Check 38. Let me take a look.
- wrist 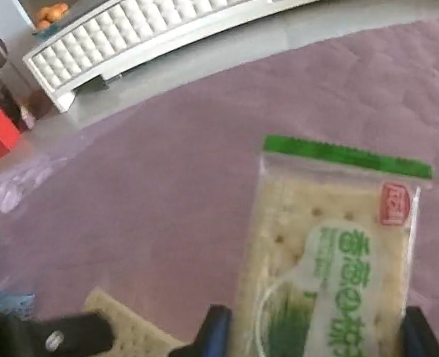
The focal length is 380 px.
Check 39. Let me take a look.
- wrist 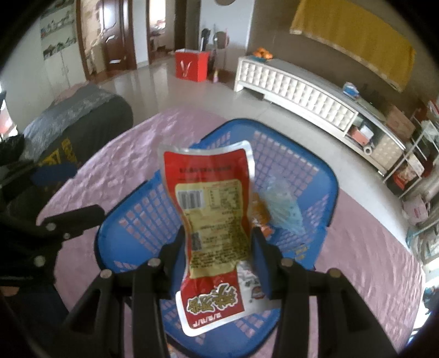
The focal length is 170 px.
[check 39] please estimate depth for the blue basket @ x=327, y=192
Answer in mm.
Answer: 181 millimeters.
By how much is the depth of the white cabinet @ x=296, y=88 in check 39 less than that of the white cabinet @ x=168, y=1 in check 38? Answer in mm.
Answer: 247 millimeters.
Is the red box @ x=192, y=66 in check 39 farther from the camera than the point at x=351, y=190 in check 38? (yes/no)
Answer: Yes.
